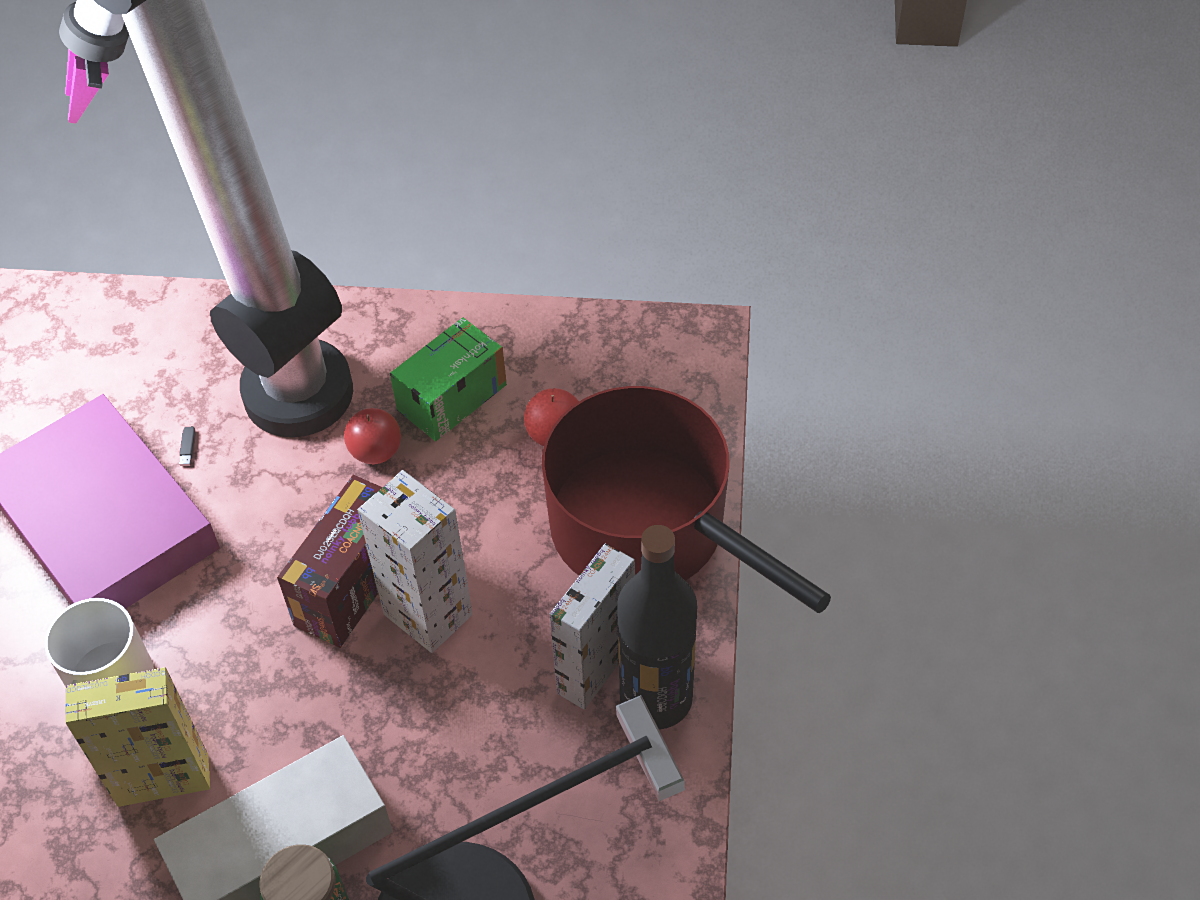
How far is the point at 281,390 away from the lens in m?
1.894

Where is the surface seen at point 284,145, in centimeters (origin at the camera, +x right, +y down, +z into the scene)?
(-61.3, -59.2, 320.1)

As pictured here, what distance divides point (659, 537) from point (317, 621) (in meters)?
0.447

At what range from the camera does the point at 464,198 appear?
3105 millimetres

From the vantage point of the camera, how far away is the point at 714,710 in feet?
5.591

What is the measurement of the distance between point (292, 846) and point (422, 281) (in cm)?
163.1

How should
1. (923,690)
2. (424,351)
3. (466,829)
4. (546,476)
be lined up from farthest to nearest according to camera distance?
(923,690), (424,351), (546,476), (466,829)

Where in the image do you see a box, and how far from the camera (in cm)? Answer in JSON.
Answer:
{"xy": [416, 560], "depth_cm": 160.8}

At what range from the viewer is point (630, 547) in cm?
171.0

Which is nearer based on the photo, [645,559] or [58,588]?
[645,559]

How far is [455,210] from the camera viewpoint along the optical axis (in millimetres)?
3087

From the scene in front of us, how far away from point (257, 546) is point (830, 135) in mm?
1736

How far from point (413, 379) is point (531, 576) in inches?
10.60

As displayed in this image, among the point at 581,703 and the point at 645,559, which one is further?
the point at 581,703

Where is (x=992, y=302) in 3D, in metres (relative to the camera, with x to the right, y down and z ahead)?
(0.697, -0.262, 2.925)

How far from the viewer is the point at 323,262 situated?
118.77 inches

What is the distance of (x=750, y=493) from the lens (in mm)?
2694

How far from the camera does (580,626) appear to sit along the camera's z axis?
1577 mm
